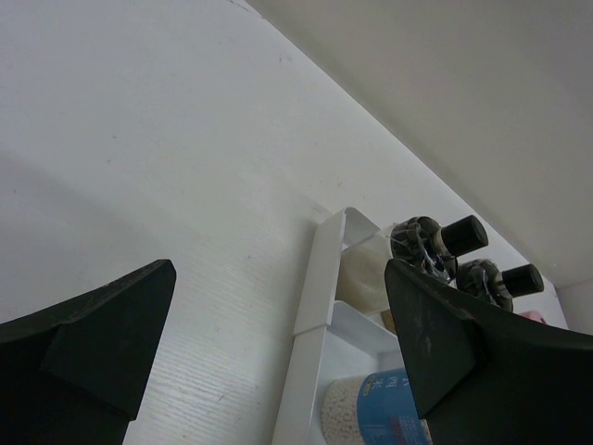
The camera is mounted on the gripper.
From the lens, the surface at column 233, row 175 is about 334 millimetres away.
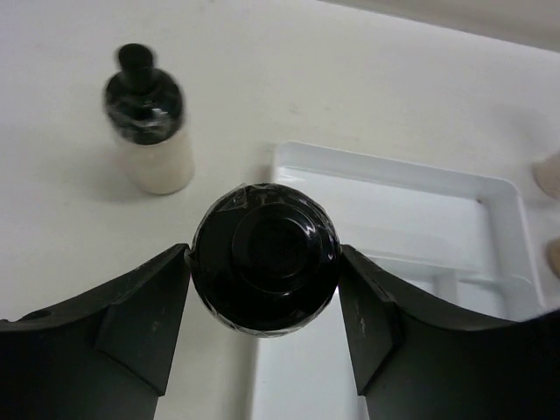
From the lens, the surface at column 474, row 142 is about 438 millimetres away.
